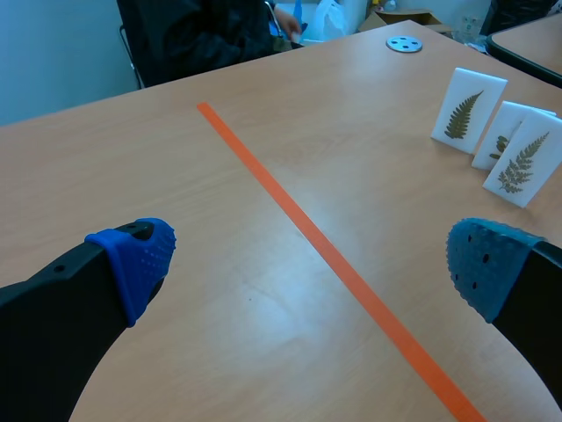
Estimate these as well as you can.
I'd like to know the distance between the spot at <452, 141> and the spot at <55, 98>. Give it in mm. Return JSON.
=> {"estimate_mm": 988}
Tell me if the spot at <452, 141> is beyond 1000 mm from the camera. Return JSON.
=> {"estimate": false}
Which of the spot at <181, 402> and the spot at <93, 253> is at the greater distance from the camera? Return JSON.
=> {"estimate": "spot at <181, 402>"}
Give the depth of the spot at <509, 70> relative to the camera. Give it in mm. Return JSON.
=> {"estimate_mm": 659}
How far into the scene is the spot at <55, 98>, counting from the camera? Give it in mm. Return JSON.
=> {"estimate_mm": 927}
